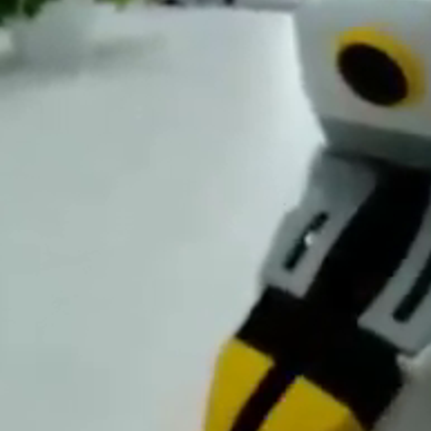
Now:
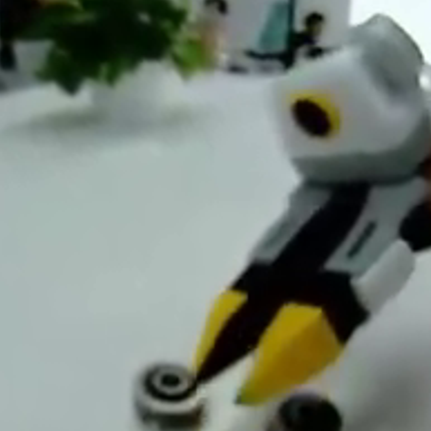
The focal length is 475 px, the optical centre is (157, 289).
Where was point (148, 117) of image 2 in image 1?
[77, 50]
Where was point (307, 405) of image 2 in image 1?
out of view
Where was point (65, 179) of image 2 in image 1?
out of view
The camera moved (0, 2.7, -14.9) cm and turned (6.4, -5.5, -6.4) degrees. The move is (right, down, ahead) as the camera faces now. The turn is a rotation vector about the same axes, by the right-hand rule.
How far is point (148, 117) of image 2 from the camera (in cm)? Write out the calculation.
Same point in image 1: (77, 50)
Lens distortion: too large to triangulate
Depth ≈ 88.9 cm
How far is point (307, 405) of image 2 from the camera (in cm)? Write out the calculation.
Same point in image 1: out of view, so can't triangulate
Depth ≈ 24.7 cm
